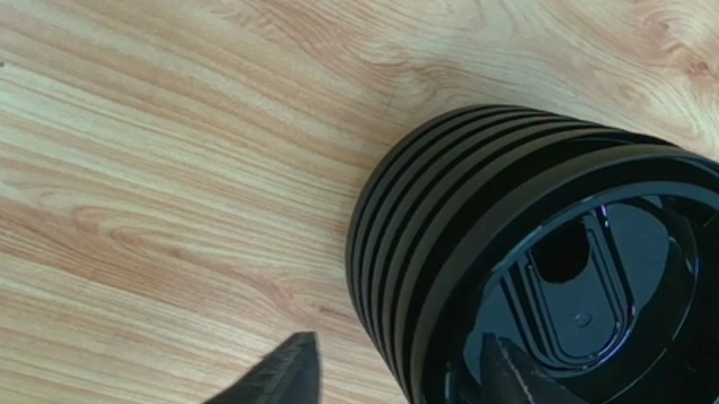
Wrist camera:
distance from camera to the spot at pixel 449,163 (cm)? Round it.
17 cm
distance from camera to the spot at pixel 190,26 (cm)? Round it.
19 cm
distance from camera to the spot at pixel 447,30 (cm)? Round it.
21 cm
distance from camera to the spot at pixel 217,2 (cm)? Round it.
19 cm
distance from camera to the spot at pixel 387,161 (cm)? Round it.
21 cm
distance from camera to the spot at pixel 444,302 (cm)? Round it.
14 cm
